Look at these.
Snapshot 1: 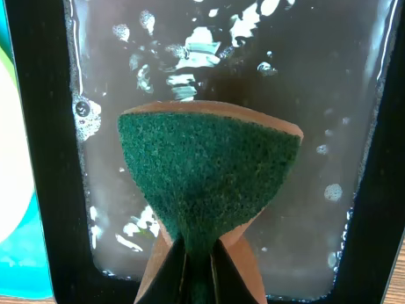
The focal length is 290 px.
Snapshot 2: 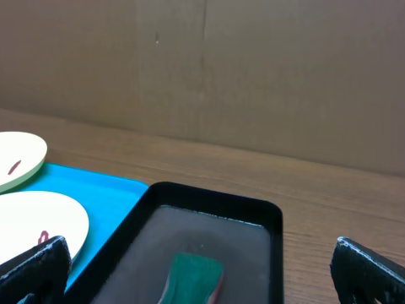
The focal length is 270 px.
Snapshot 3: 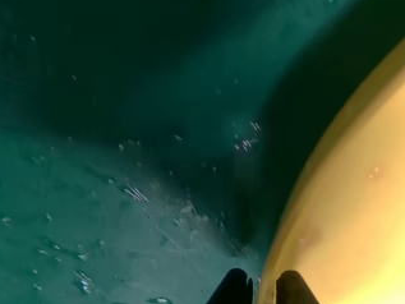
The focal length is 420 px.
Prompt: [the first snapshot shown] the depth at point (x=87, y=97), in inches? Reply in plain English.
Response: 6.7 inches from the camera.

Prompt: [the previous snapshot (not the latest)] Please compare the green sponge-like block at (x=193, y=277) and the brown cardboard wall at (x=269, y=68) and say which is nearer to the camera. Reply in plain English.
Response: The green sponge-like block.

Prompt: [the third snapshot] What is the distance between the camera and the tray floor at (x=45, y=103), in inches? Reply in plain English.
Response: 3.2 inches.

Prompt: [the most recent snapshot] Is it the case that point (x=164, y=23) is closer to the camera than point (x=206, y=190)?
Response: Yes

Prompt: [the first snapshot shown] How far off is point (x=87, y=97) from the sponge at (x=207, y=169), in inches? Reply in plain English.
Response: Estimated: 4.6 inches.

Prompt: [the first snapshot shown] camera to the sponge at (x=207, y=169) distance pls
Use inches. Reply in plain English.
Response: I'd say 3.4 inches.

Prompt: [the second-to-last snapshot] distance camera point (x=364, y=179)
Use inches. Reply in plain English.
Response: Around 21.5 inches.

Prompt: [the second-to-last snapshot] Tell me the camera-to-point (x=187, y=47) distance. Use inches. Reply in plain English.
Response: It's about 22.4 inches away.

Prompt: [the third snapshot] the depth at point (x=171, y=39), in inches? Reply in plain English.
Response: I'd estimate 2.9 inches.

